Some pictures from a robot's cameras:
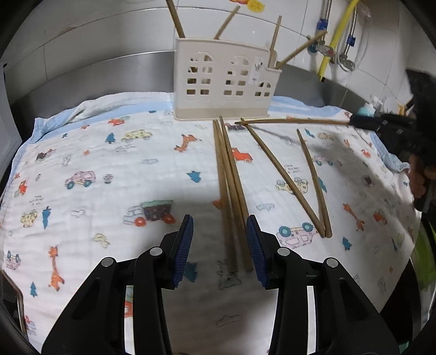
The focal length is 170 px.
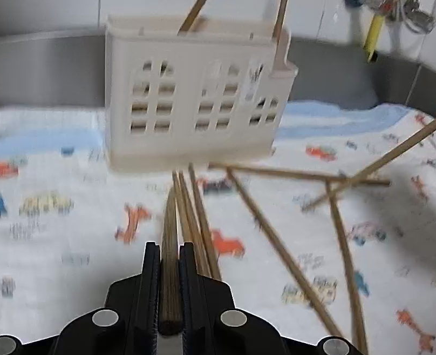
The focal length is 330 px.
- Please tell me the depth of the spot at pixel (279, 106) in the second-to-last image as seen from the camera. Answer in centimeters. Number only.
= 38.9
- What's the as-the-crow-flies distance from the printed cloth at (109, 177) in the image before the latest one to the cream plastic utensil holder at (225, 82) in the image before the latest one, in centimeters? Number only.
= 22.2
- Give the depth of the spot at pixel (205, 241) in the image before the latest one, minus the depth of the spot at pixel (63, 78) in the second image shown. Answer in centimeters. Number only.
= -19.0
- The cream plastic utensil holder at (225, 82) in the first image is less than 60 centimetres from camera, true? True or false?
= True.
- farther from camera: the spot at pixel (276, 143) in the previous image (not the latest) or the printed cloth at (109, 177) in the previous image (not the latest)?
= spot at pixel (276, 143) in the previous image (not the latest)
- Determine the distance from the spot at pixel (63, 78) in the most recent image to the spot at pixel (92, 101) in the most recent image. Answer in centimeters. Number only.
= 4.7
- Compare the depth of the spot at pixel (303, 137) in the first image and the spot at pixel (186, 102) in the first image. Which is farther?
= spot at pixel (303, 137) in the first image
